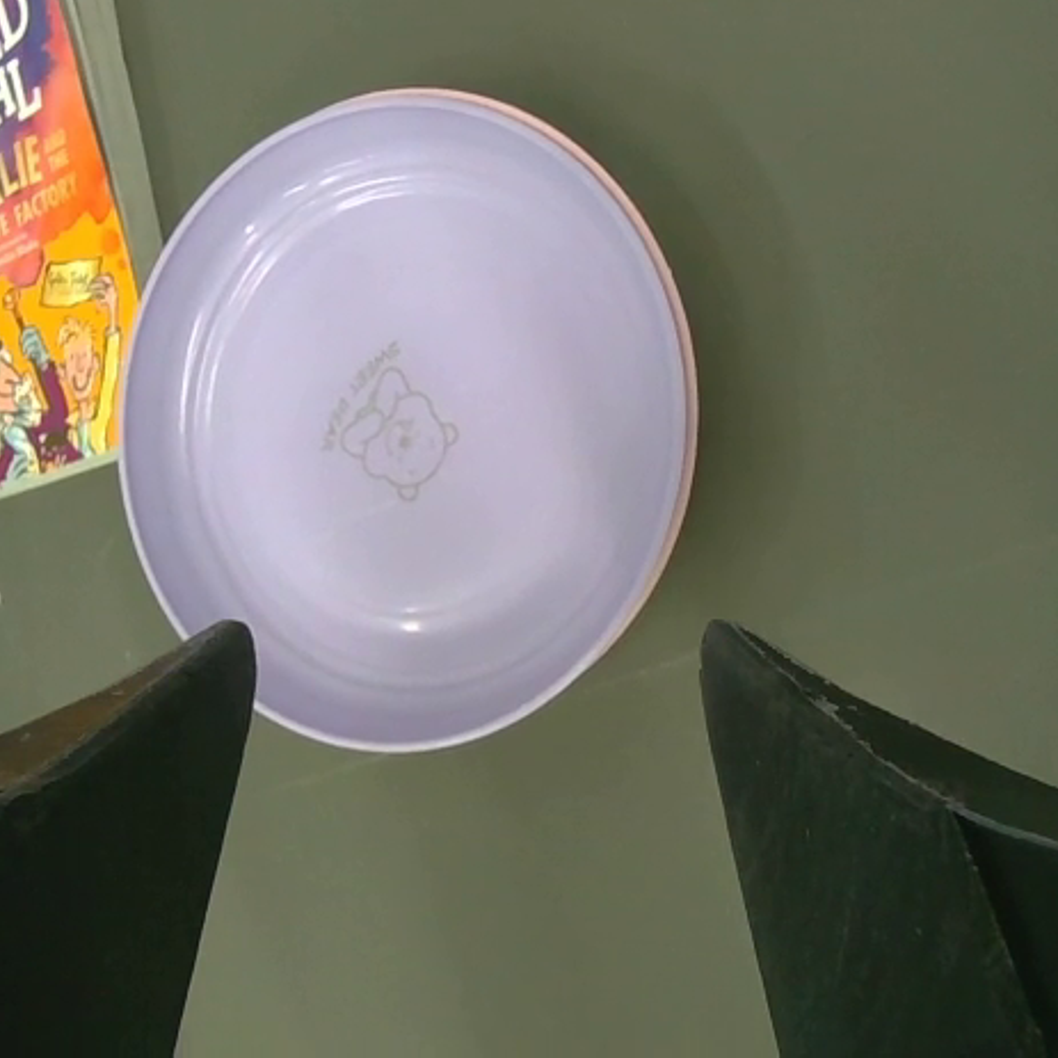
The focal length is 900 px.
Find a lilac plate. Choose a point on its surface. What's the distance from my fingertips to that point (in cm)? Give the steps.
Where the fingertips would meet: pixel (475, 639), depth ≈ 14.9 cm
Lilac plate: pixel (405, 417), depth ≈ 30.5 cm
Forward = object depth − fingertip depth = 30.5 − 14.9 = 15.6 cm
Right of the fingertips ≈ -2.8 cm
Down from the fingertips ≈ -5.4 cm
Straight-line distance = √(forward² + right² + down²) = √(15.6² + (-2.8)² + (-5.4)²) = 16.7 cm
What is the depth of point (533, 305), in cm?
27.9
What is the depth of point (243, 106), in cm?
33.6
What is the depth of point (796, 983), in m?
0.104
